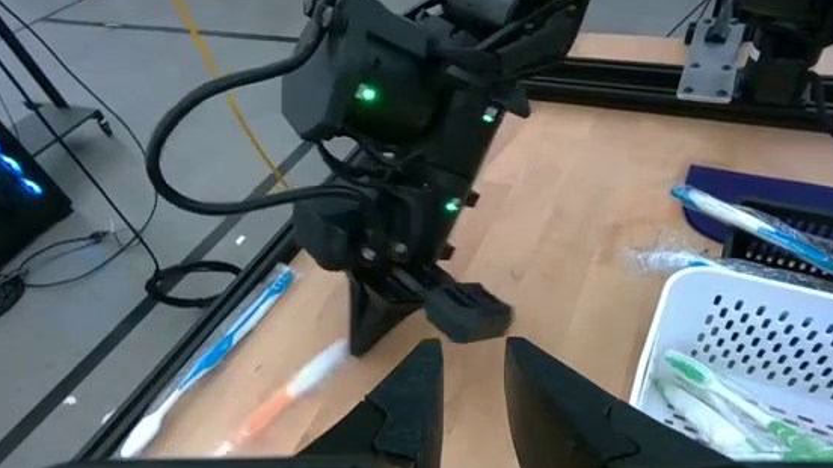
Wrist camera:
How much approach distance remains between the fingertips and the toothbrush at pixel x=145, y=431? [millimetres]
Estimated 181 millimetres.
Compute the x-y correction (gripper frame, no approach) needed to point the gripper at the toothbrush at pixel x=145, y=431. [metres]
It's 0.204 metres to the left and 0.165 metres down.
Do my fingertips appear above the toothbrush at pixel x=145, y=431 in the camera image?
Yes.
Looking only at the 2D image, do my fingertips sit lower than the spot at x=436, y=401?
No.
